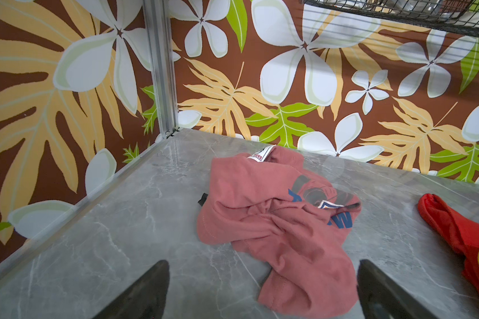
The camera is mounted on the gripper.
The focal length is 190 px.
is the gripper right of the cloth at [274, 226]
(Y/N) N
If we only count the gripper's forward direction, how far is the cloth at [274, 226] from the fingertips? It's 114 millimeters.
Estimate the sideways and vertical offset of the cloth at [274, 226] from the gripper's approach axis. It's 16 millimeters right and 79 millimeters down in the gripper's frame.
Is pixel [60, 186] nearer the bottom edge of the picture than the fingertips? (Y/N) N.
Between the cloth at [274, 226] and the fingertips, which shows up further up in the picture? In the picture, the cloth at [274, 226] appears further up.
